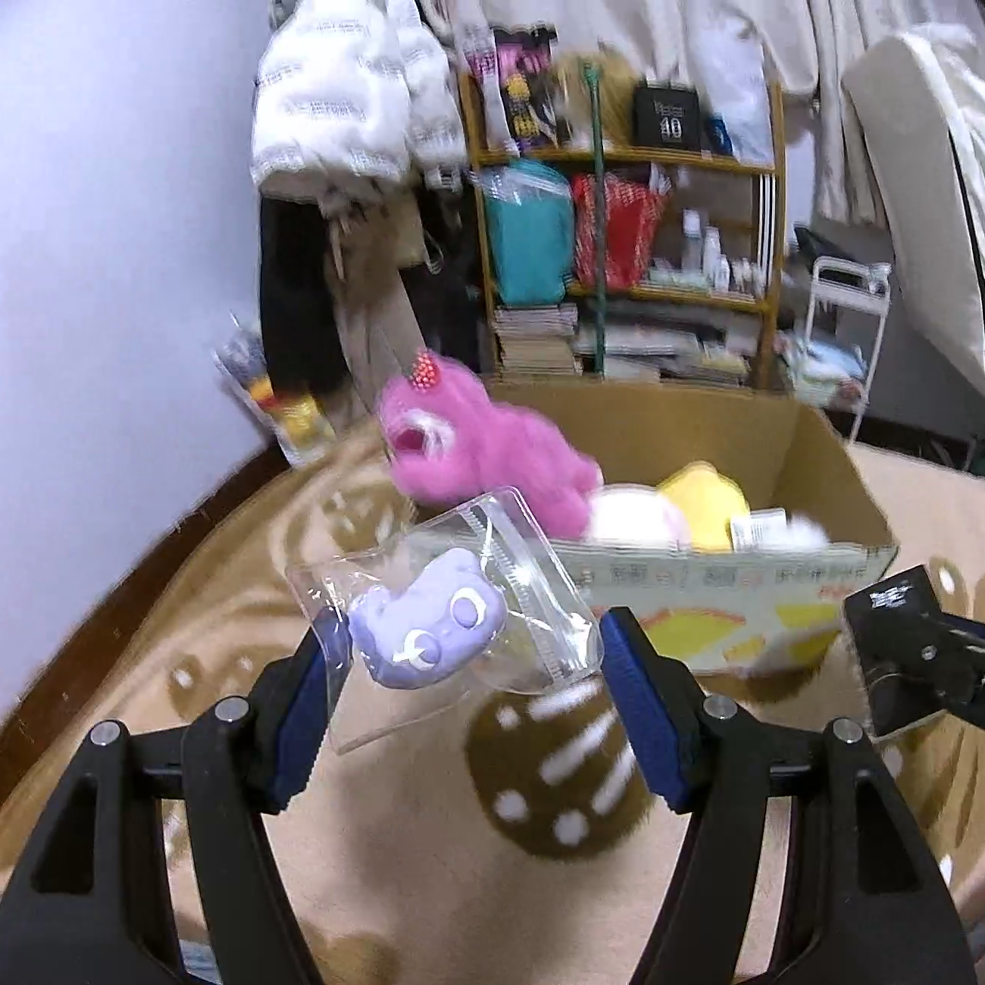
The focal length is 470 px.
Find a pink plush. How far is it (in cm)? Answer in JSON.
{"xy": [475, 448], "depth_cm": 20.4}
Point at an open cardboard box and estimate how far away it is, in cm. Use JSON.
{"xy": [710, 599], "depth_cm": 19.6}
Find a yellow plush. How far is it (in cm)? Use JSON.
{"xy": [706, 501], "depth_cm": 26.7}
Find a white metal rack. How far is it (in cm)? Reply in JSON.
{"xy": [846, 326], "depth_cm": 86.3}
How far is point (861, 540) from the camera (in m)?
0.19
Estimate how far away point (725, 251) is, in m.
0.98
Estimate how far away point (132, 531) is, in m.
0.89
